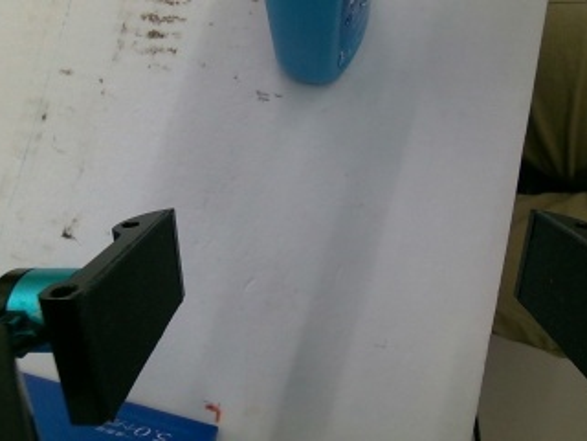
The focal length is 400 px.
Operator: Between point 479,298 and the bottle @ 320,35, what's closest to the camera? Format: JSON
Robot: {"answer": "bottle @ 320,35"}
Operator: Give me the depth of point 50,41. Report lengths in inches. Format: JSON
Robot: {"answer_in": 10.2}
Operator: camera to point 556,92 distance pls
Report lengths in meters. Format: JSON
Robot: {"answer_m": 0.373}
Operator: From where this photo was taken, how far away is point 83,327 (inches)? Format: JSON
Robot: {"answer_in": 2.7}
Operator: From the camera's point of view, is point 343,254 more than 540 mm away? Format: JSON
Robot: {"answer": false}
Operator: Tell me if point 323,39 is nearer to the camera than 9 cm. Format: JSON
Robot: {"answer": false}
